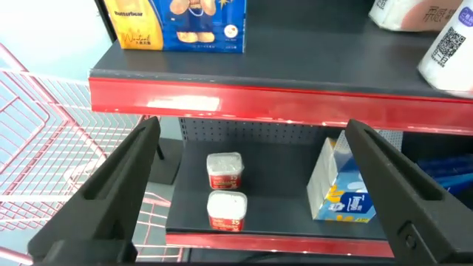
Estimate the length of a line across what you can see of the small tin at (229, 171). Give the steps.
Real size ≈ 8.8 cm
Opposite edges: (207, 171), (242, 171)
Size in pixels = 242 - 207 = 35 px
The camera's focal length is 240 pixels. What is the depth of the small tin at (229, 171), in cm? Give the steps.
Distance from the camera = focal length * real size / size in pixels = 240 * 8.8 / 35 = 60.3 cm
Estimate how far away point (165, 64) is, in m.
0.29
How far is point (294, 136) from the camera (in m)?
0.74
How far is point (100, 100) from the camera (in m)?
0.29
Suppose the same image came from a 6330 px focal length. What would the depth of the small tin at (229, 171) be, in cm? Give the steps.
Distance from the camera = focal length * real size / size in pixels = 6330 * 8.8 / 35 = 1591.5 cm
